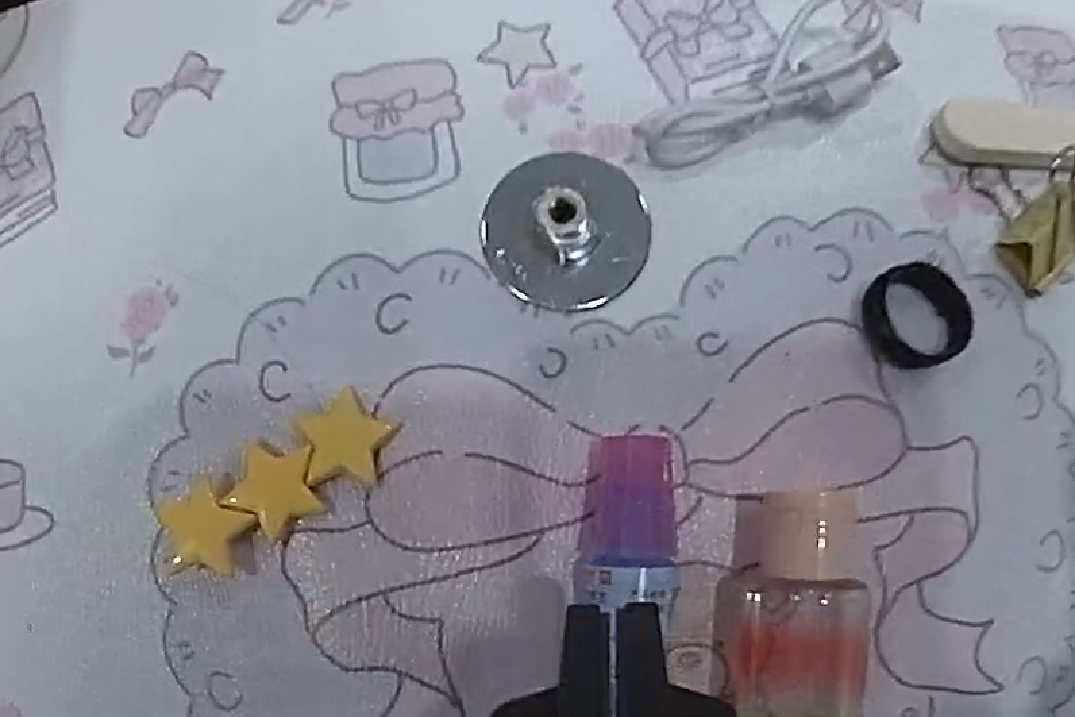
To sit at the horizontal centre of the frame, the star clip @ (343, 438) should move right.
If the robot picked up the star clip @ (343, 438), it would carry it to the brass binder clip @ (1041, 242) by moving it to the right in the frame.
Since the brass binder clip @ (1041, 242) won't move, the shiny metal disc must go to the right in the image to meet it.
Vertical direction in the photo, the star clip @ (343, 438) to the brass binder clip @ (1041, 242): up.
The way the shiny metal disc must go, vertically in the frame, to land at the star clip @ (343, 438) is down.
